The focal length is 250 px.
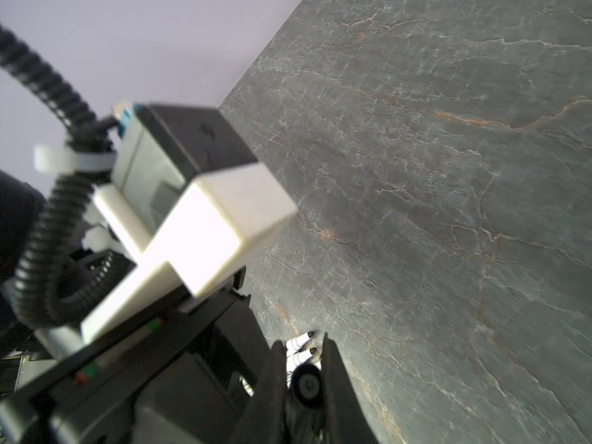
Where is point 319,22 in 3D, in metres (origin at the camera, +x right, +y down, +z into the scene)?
(0.041, -0.328, 0.425)

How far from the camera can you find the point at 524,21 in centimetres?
23.1

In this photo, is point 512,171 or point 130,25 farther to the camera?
point 130,25

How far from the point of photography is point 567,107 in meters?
0.19

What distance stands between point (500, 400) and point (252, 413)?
0.650ft

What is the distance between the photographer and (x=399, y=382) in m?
0.21

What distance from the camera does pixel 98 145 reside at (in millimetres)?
82

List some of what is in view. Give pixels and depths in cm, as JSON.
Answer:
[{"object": "black cap", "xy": [309, 384], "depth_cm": 7.7}]

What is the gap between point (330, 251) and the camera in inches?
10.98

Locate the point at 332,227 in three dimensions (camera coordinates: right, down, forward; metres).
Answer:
(0.043, 0.005, 0.286)

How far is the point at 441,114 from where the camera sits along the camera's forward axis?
0.25m

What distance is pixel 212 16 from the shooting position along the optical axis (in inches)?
18.30

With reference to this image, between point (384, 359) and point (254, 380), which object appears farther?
point (384, 359)

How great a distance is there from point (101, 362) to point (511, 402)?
236 millimetres

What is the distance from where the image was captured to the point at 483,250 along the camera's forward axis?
0.653 ft

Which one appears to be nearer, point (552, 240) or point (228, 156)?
point (228, 156)

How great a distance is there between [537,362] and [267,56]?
22.03 inches

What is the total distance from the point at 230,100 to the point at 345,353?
1.624ft
